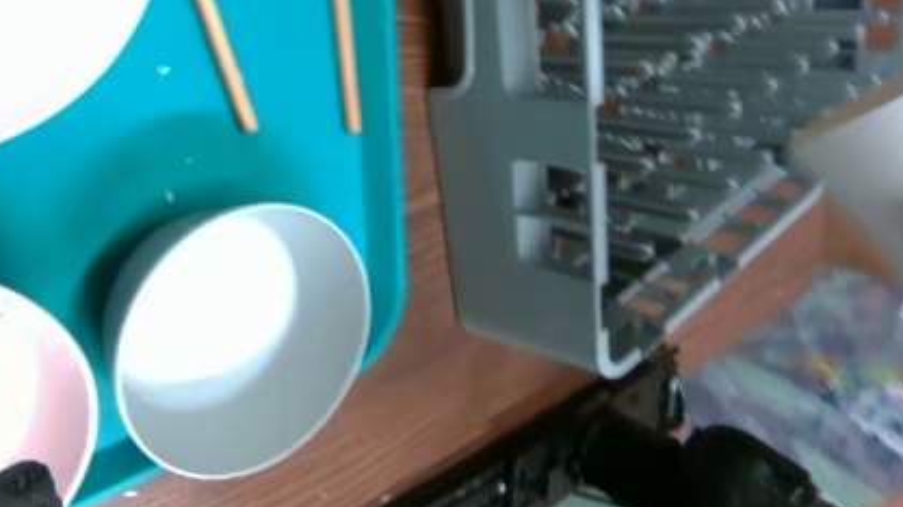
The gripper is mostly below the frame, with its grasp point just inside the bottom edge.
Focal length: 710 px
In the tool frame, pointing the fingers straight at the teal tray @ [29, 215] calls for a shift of 13.9 cm left and 3.2 cm down.
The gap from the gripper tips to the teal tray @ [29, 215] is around 22.4 cm.
